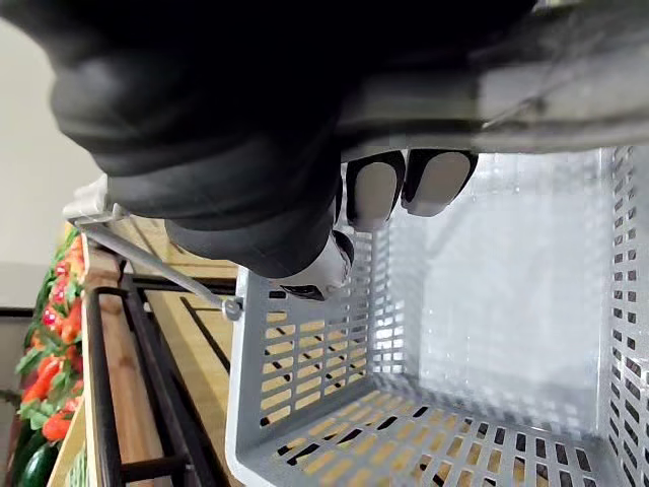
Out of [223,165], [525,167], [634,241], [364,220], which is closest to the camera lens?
[223,165]

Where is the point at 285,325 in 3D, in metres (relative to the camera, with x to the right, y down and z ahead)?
(-0.029, 0.065, 0.286)

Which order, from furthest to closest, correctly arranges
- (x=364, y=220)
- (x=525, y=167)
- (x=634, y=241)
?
(x=525, y=167) > (x=634, y=241) > (x=364, y=220)

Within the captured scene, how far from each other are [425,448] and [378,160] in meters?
0.25

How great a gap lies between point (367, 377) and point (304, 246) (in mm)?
323

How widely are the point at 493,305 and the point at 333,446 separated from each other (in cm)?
19.9

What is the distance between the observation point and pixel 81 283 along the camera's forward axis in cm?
75.4

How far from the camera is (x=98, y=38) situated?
0.04m

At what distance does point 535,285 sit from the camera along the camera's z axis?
28.3 cm

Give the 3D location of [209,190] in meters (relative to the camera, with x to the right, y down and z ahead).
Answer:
(-0.019, -0.012, 0.056)

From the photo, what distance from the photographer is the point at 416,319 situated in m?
0.35

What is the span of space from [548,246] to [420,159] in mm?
257

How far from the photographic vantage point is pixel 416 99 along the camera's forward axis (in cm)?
6.3

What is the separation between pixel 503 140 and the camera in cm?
6.9

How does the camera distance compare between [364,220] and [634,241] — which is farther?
[634,241]

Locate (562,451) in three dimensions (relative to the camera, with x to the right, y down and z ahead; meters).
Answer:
(0.193, 0.155, 0.241)

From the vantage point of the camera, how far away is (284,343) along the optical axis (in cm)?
28.5

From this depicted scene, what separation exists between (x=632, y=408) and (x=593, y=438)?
70 millimetres

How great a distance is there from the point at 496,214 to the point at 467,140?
271 millimetres

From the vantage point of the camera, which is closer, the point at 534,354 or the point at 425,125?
the point at 425,125

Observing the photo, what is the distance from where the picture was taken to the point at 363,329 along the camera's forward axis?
0.38 metres

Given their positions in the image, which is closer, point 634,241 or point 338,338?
point 634,241

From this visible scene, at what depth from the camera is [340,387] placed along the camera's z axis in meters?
0.33
